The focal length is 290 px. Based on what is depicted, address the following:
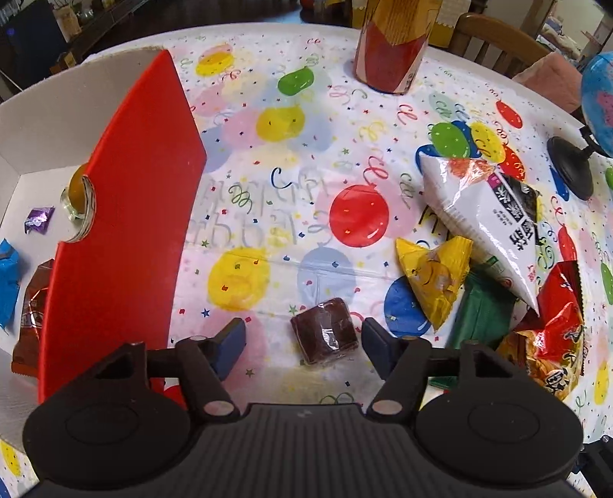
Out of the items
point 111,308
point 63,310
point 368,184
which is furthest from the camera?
point 368,184

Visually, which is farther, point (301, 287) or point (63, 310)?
point (301, 287)

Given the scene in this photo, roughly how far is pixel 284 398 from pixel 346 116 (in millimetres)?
233

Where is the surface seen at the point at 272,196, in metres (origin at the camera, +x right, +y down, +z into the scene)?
(-0.022, -0.043, 0.206)

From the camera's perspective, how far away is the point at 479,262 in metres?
0.173

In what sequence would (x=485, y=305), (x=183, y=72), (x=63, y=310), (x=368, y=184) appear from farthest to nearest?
(x=183, y=72) → (x=368, y=184) → (x=485, y=305) → (x=63, y=310)

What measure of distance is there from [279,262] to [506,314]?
0.174 meters

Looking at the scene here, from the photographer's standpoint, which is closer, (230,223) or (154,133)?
(154,133)

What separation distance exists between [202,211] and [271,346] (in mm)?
109

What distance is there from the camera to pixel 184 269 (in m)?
0.186

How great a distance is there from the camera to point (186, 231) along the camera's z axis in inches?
7.68

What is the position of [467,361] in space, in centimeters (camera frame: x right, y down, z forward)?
(5.1, 3.3, 7.4)

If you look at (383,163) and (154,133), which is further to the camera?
(383,163)

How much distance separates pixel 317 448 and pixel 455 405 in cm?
3.3

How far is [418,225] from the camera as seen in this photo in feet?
0.666

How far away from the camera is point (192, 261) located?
18.8 cm

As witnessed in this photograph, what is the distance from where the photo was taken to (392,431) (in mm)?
49

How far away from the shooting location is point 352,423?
0.173 feet

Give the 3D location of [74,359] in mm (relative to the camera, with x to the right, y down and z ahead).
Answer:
(-89, 41, 80)

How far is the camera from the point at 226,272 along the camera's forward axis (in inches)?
7.34

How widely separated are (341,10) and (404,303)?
221.9cm

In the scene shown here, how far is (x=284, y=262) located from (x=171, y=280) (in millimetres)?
77

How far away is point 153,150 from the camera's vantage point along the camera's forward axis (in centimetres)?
13.4
